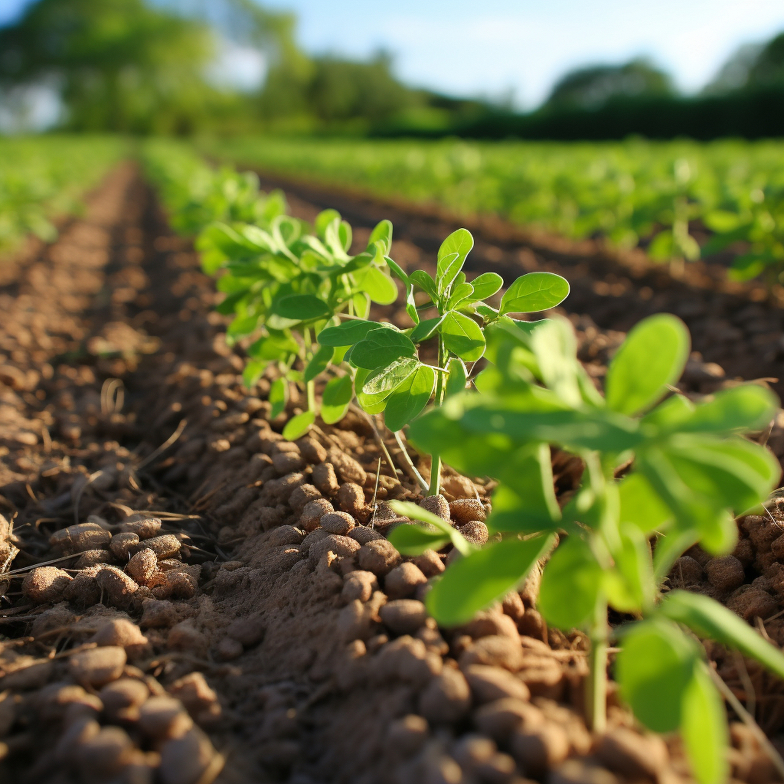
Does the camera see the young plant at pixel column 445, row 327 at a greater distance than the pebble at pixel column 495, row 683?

Yes.

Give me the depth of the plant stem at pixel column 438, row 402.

Approximately 15.1 inches.

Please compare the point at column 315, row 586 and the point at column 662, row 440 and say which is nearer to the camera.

The point at column 662, row 440.

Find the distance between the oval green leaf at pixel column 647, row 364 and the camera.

Approximately 10.6 inches.

